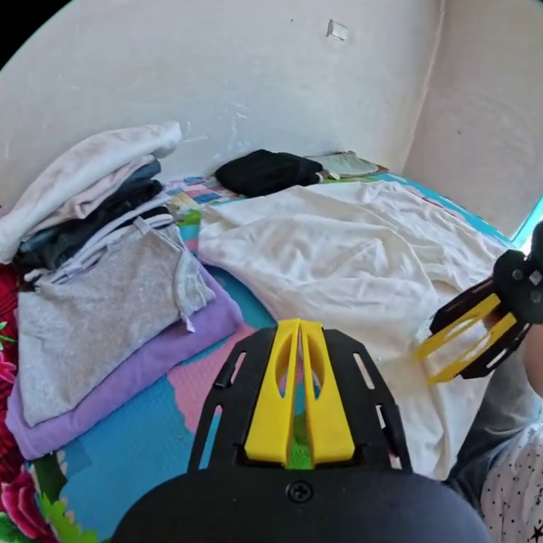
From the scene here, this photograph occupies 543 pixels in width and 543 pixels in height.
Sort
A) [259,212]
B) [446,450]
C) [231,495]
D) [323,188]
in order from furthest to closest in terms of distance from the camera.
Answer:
[323,188] → [259,212] → [446,450] → [231,495]

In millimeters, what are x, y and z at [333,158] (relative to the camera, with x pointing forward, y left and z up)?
(1050, -294, 596)

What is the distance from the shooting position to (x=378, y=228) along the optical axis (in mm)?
388

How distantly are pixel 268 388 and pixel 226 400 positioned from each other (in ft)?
0.054

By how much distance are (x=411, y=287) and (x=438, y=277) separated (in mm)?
98

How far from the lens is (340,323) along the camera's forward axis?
0.839ft

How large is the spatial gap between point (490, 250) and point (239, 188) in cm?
78.1

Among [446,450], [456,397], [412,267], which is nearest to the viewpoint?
[446,450]

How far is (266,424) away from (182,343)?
0.699ft

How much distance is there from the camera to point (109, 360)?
209 millimetres

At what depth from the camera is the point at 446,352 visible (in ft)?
0.768

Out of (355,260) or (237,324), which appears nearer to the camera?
(237,324)

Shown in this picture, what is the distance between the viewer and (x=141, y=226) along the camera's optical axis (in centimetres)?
39.2

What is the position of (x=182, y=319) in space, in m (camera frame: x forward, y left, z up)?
(0.252, 0.108, -0.054)

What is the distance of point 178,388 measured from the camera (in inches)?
9.23

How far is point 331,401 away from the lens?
0.213 ft

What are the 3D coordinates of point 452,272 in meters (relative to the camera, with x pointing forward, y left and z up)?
(0.327, -0.337, 0.015)

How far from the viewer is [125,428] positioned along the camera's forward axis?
0.189 m

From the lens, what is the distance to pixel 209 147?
2.645 ft

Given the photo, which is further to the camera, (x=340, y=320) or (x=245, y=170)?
(x=245, y=170)

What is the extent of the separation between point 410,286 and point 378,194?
0.504 meters

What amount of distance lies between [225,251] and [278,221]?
0.106 meters

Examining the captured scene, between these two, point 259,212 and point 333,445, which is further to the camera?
point 259,212
